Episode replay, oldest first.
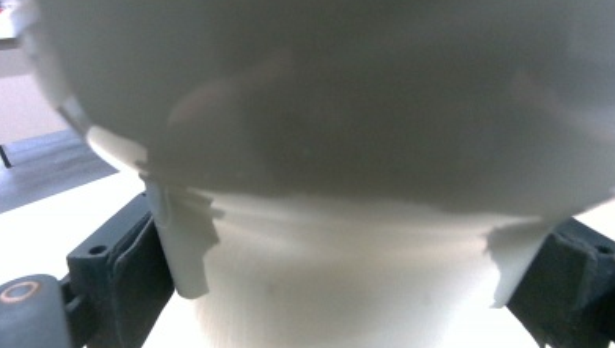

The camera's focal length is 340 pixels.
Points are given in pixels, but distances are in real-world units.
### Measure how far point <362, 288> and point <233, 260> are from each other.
2.4 cm

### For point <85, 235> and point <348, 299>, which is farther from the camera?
point <85, 235>

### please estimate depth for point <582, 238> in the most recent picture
6.8 cm

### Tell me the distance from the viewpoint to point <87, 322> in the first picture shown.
6.3 cm

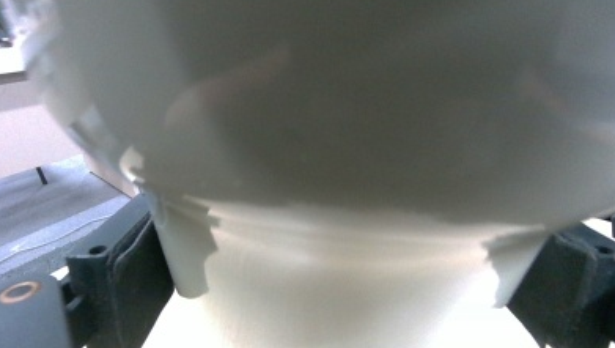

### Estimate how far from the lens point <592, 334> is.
6.9 cm

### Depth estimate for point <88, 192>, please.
178.3 cm

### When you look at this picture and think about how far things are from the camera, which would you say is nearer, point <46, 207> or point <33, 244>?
point <33, 244>

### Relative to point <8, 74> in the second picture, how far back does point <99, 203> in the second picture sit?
54.6 cm

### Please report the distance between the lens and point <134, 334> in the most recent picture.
7.1 cm

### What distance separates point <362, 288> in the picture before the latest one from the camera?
6.3 cm

